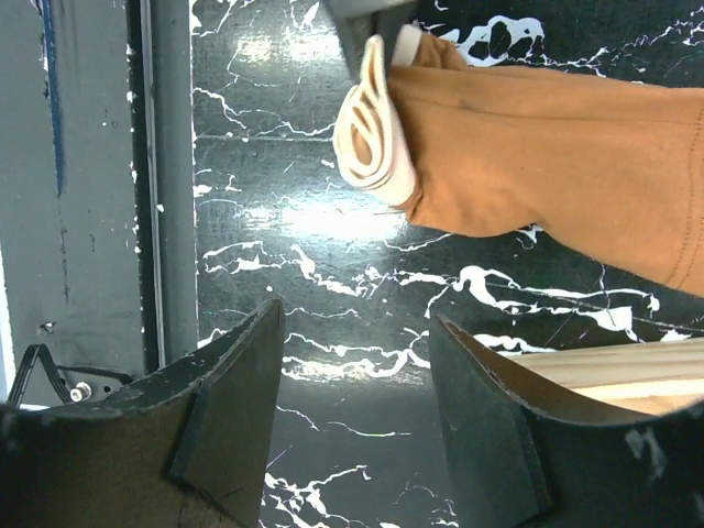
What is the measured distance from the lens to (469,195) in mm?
210

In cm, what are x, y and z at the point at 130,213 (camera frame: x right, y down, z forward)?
(-15.3, -3.7, 28.9)

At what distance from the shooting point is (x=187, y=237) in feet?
0.935

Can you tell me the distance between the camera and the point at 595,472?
0.168 ft

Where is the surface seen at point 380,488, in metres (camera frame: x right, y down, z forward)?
(0.016, 0.144, 0.280)

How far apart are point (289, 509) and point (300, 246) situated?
0.186 metres

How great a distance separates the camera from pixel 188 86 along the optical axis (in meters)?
0.266

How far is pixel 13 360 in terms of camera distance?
1.088ft

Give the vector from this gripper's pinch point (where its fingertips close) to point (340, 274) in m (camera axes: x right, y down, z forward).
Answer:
(-0.008, -0.016, 0.113)

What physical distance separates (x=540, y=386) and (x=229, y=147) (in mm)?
236

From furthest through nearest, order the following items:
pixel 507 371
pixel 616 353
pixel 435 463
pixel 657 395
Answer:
1. pixel 435 463
2. pixel 616 353
3. pixel 657 395
4. pixel 507 371

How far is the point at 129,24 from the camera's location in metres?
0.268

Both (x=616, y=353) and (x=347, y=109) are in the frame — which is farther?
(x=616, y=353)

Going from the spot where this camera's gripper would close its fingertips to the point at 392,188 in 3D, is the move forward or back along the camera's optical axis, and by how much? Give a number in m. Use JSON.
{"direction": "forward", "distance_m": 0.055}

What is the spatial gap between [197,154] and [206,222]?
4.3cm

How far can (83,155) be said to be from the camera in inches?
11.39

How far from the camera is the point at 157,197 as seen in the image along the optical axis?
0.289m

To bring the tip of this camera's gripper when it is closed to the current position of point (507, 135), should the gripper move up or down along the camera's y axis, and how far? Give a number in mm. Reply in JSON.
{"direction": "up", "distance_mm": 80}

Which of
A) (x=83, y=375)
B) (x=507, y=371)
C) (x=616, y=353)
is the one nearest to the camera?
(x=507, y=371)

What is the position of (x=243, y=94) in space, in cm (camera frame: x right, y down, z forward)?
(-6.8, -10.5, 25.8)

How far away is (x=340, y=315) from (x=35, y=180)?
236 mm

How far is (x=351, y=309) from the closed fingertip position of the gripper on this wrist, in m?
0.115

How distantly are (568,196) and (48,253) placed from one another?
33.7cm

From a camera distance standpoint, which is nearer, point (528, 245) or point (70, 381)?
point (528, 245)

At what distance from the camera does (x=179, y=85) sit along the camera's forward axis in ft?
0.879

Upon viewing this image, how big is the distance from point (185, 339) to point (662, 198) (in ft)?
0.940
